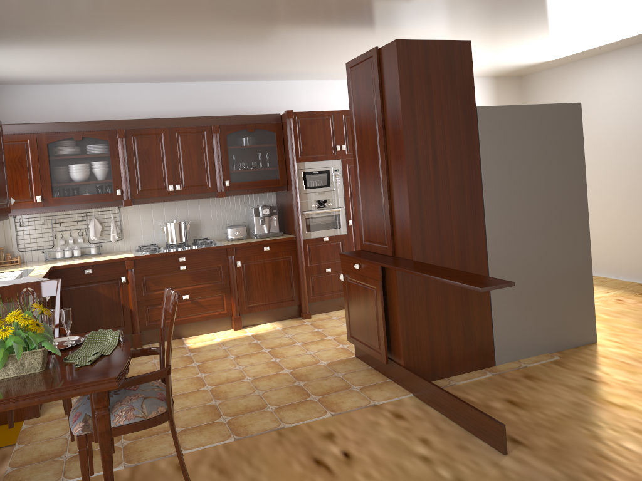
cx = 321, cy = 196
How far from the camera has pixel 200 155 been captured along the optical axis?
522 centimetres

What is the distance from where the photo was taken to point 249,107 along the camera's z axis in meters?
5.86

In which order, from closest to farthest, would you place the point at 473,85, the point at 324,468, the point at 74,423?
the point at 74,423, the point at 324,468, the point at 473,85

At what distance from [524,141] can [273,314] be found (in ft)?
9.42

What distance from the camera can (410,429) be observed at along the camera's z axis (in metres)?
2.94

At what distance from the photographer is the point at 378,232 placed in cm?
387

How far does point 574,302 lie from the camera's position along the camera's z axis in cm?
399

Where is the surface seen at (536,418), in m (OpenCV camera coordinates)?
(1.15, 1.19, 2.96)

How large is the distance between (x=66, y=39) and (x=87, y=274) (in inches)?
79.5

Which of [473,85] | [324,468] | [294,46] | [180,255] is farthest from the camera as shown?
[180,255]

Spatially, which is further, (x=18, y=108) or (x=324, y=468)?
(x=18, y=108)

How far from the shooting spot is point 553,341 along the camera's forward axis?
3918 mm

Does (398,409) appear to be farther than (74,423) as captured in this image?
Yes

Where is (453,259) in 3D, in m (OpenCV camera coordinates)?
(0.86, 0.41, 3.61)

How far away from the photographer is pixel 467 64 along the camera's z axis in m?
3.65

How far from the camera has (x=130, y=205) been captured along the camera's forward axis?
4.96 meters

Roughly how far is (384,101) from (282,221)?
97.6 inches

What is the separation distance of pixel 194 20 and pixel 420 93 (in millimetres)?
1526

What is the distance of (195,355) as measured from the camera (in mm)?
4533

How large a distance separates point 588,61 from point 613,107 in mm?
627

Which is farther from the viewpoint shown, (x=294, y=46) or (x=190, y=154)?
(x=190, y=154)

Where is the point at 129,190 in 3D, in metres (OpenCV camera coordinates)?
(-1.72, -0.05, 4.98)

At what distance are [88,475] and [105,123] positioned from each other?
139 inches
